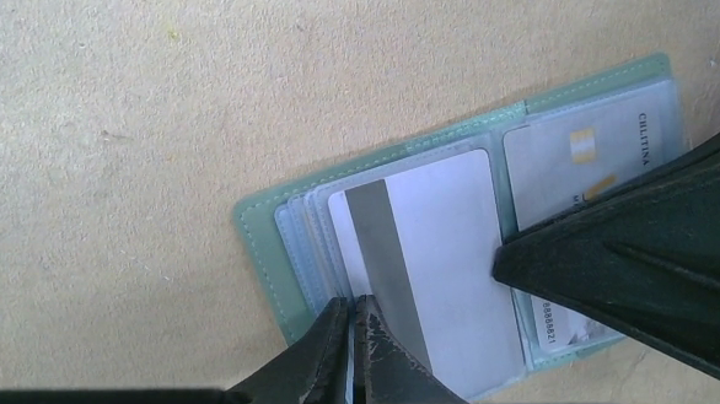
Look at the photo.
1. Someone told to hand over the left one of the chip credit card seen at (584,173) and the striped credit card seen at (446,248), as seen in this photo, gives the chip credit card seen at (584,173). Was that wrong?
yes
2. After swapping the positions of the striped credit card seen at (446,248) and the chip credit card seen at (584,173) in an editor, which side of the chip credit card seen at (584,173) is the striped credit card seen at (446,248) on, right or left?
right
